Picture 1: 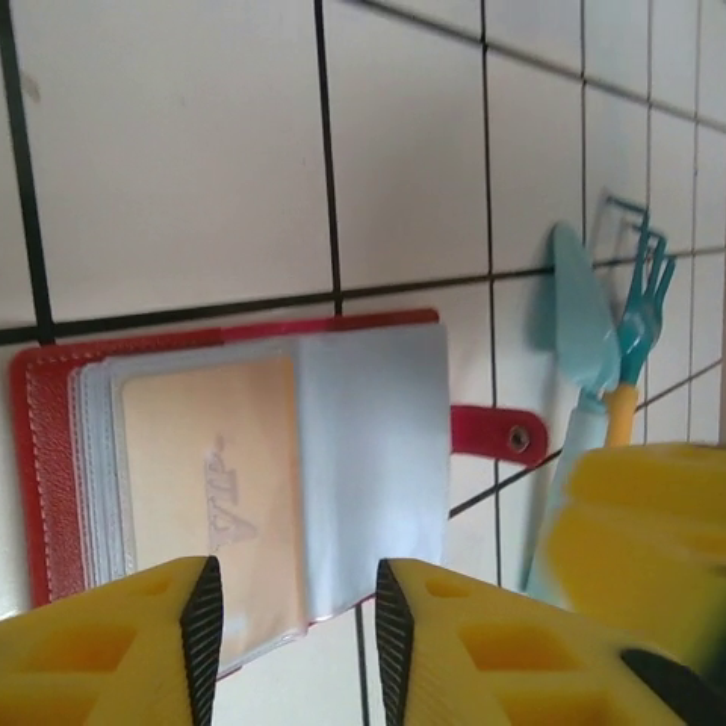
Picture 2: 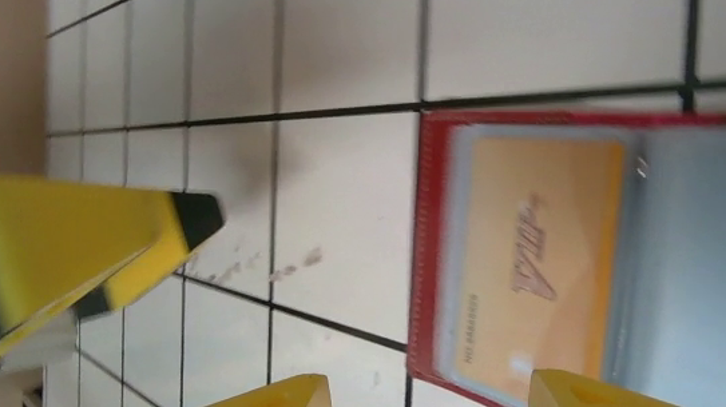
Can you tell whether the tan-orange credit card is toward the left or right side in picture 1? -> Left
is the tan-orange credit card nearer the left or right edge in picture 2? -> Right
